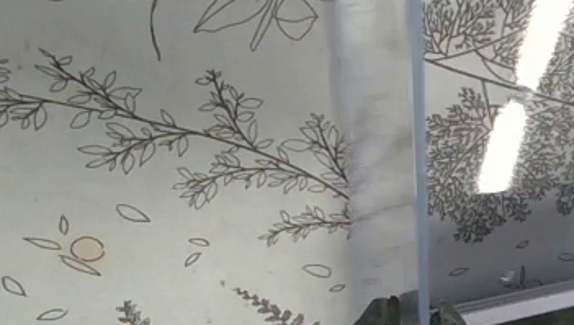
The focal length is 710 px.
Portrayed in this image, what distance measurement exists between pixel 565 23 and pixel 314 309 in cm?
10.4

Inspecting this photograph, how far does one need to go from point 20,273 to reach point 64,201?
0.023 metres

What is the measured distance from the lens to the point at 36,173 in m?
0.167

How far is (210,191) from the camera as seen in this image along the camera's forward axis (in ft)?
0.582

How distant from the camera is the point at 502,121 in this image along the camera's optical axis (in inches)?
7.23

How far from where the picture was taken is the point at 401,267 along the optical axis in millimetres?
201

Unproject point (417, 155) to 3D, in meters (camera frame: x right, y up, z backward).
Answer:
(0.034, 0.002, -0.182)

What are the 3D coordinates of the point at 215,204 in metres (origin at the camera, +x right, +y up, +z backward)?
(-0.017, -0.011, -0.180)

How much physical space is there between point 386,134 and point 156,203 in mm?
58

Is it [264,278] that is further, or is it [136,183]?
[264,278]

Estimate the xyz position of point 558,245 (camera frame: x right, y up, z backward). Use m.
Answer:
(0.085, -0.026, -0.210)

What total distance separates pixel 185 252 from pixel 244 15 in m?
0.063

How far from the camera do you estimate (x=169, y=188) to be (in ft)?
0.575

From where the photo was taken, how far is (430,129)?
18.1cm

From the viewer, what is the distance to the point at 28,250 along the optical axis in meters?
0.176

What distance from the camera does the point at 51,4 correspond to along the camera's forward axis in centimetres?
15.1

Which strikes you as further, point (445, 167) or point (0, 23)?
point (445, 167)

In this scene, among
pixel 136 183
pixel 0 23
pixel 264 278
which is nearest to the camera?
pixel 0 23

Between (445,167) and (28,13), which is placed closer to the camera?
(28,13)

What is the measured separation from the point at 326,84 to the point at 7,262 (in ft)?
0.280

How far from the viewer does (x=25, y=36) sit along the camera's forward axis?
15.3 cm

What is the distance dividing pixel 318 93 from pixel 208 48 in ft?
0.089

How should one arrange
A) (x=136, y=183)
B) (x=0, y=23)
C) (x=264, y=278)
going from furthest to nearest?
(x=264, y=278)
(x=136, y=183)
(x=0, y=23)
